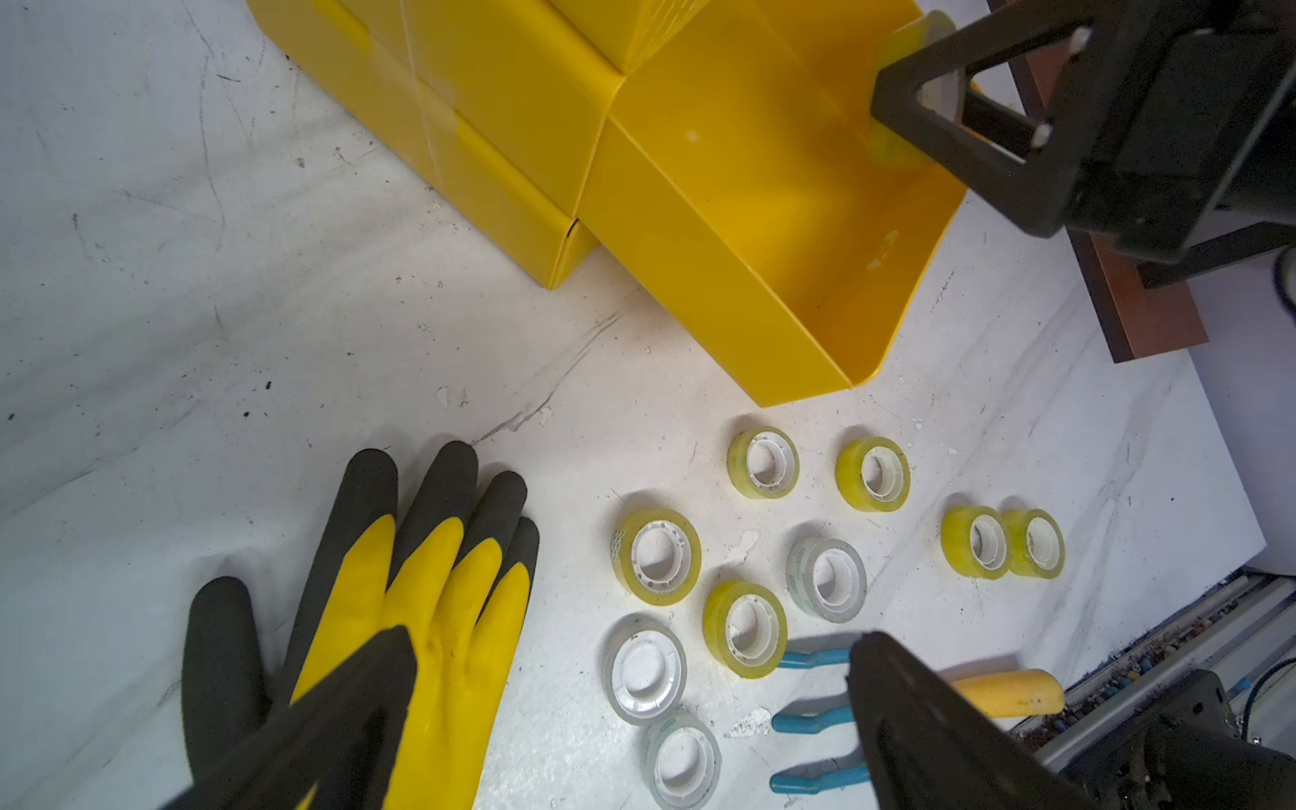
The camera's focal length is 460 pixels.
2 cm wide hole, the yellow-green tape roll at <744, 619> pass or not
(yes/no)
No

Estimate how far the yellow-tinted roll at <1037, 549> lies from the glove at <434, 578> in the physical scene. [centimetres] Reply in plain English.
The straight-line distance between the glove at <434, 578> and the yellow-tinted roll at <1037, 549> is 43.3 cm.

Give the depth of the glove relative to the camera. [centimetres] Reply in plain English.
Looking through the camera, the glove is about 20.7 cm away.

